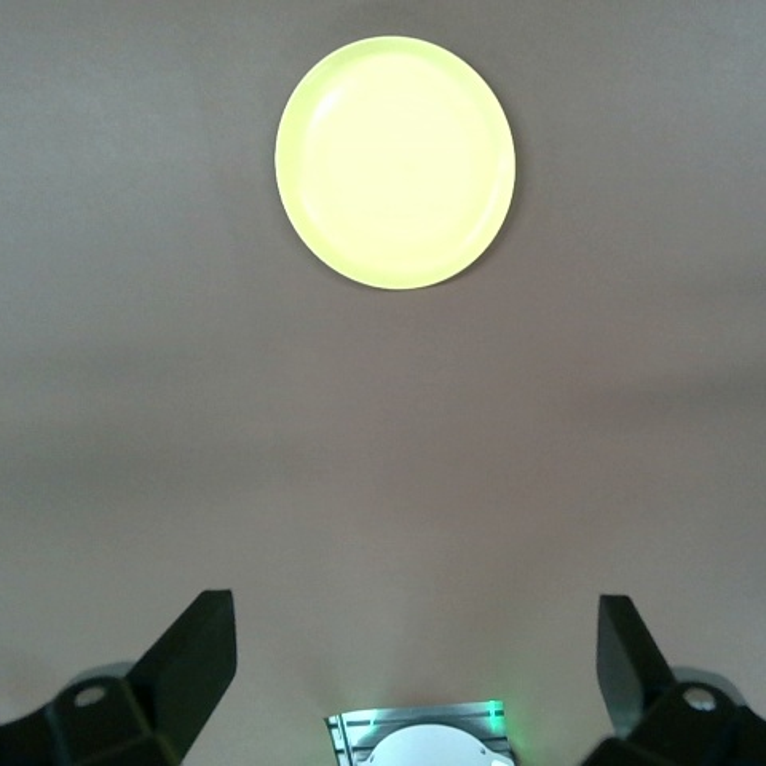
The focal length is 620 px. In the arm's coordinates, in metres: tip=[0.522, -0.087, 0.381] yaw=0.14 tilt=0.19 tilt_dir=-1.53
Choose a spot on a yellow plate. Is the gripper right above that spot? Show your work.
Yellow plate: at (393, 144)
Where the gripper would land: (454, 321)
Gap right in the image ≈ -0.046 m
Gap up in the image ≈ 0.141 m
Image right, in the arm's axes = (cos(yaw), sin(yaw)) = (cos(0.14), sin(0.14)) = (0.990, 0.140)
Image up, in the arm's axes = (-sin(yaw), cos(yaw)) = (-0.140, 0.990)
Move = gap right × image right + gap up × image up = -0.046 × (0.990, 0.140) + 0.141 × (-0.140, 0.990) = (-0.065, 0.133) m
Goal = tip + move = (0.522, -0.087) + (-0.065, 0.133) = (0.457, 0.046) m
Length of the move = √((-0.065)² + 0.133²) = 0.148 m
Lined up (within 0.02 m)? 0.148 ≥ 0.02, so no
